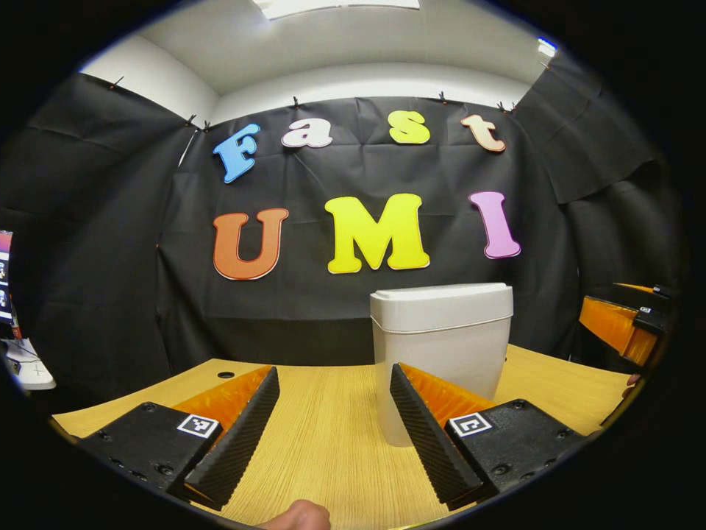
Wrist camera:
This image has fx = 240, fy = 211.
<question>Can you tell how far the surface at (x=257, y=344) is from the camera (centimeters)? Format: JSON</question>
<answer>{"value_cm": 65.6}</answer>
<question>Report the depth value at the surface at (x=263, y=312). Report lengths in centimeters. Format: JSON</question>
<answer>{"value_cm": 67.0}</answer>
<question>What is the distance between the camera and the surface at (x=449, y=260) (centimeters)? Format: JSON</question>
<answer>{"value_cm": 73.0}</answer>
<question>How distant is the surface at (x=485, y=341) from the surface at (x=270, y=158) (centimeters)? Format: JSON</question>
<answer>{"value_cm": 83.4}</answer>
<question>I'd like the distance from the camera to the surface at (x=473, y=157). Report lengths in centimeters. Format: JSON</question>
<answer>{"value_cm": 75.0}</answer>
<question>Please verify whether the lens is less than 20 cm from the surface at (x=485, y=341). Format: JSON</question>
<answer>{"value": false}</answer>
